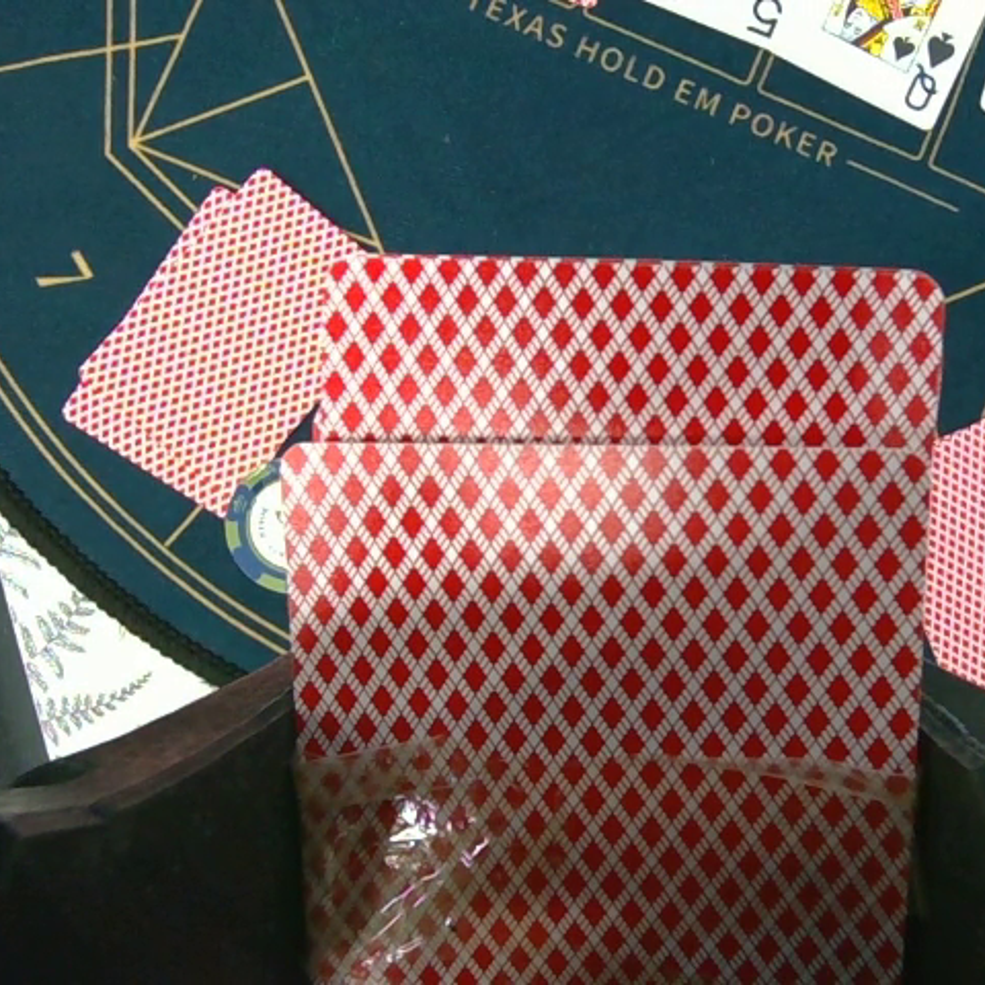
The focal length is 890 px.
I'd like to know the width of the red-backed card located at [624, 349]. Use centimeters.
1.8 centimeters

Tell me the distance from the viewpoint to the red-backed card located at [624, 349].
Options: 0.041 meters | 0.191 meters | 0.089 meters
0.089 meters

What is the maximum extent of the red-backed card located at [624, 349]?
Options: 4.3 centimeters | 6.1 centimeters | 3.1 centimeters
6.1 centimeters

